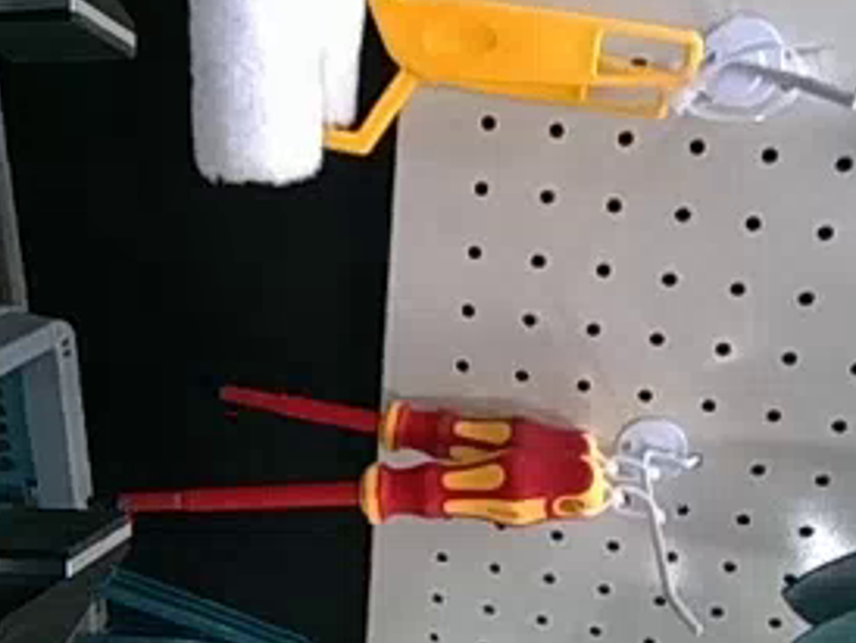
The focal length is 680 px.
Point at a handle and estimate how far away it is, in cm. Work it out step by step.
Pixel: (517, 488)
Edge pixels: (363, 488), (607, 488)
Size in the image = 607 - 363 = 244 px
True size: about 10.0 cm
Depth = focal length * true size / size in the image = 680 * 10.0 / 244 = 27.9 cm
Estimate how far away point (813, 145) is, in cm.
27.2
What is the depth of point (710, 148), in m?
0.28
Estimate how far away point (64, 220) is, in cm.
38.2
